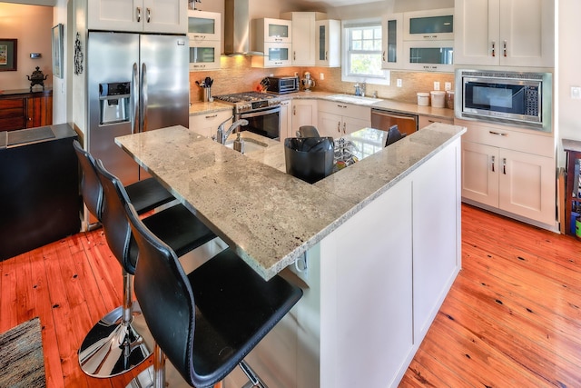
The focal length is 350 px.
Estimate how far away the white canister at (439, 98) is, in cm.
419.5
